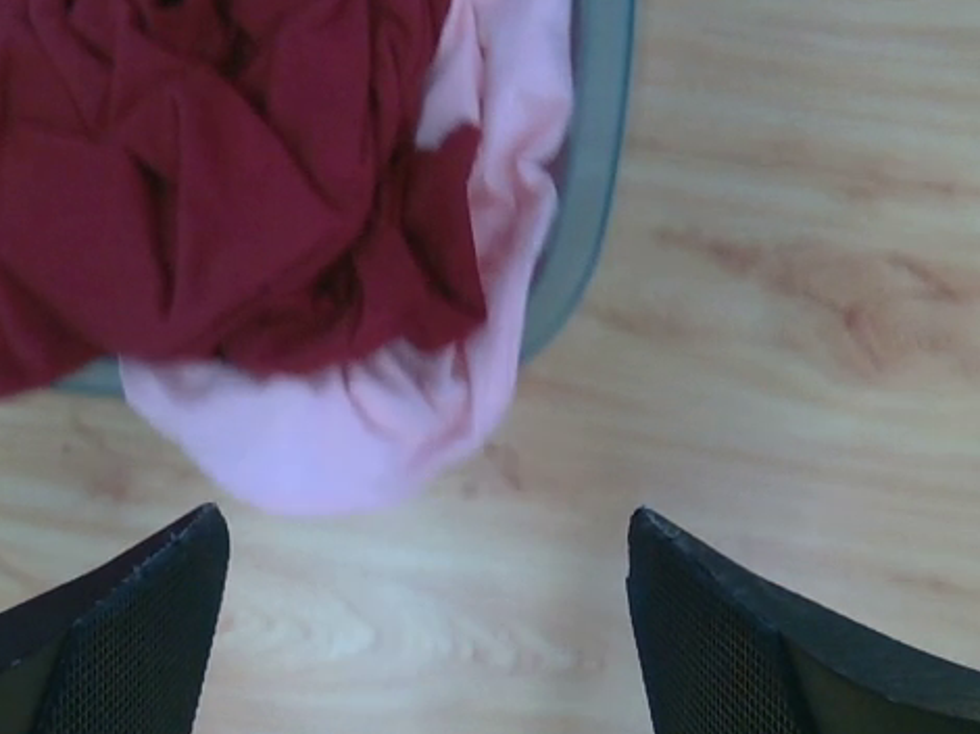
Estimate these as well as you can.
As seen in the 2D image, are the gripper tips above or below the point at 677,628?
Above.

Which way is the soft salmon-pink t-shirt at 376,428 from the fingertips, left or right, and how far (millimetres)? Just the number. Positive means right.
-18

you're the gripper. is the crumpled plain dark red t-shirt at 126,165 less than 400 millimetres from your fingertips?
Yes.

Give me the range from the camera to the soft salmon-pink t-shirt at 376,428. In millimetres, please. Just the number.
279

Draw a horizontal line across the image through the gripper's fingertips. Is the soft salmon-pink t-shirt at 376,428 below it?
No.

